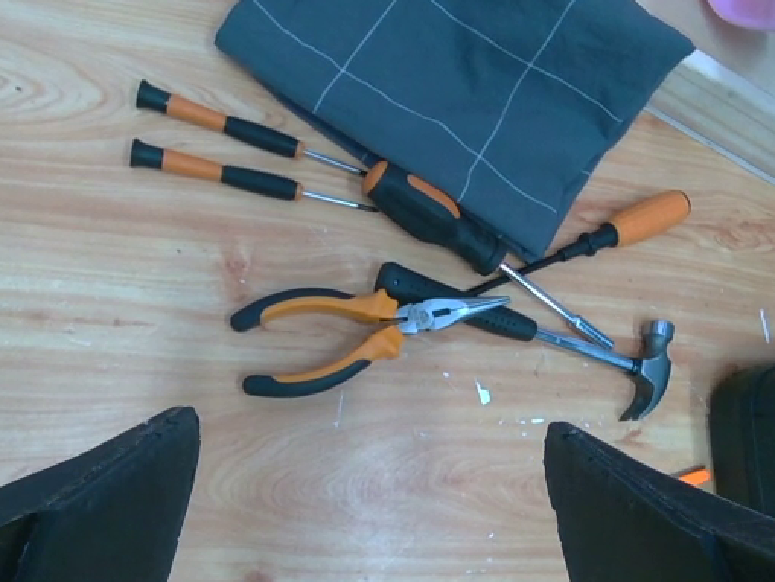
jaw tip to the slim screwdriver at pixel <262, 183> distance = 23.0 centimeters
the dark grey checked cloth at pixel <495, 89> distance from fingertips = 30.0 centimeters
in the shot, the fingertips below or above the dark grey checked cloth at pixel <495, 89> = below
